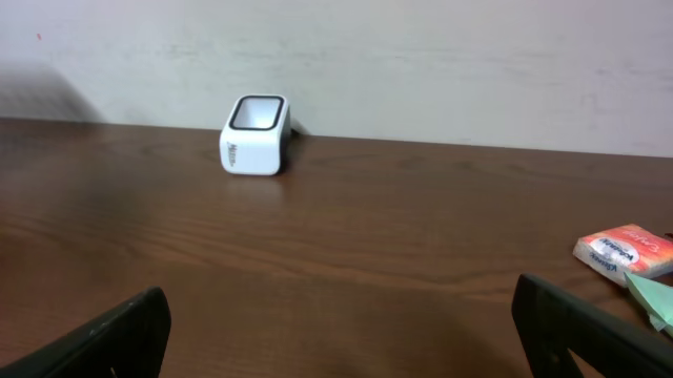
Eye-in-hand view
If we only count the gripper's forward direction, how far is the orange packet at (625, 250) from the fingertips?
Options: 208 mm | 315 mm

208 mm

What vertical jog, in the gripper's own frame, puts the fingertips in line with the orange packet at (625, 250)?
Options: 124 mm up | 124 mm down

124 mm down

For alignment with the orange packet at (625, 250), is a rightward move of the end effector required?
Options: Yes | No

Yes

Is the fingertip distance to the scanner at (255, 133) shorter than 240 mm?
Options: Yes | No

No

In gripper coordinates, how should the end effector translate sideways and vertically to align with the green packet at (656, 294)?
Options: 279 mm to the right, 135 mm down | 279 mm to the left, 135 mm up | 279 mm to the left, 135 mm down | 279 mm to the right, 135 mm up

279 mm to the right, 135 mm down

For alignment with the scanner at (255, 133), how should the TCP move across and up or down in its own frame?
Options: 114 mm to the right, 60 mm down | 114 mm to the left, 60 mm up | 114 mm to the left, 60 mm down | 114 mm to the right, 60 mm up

114 mm to the left, 60 mm down

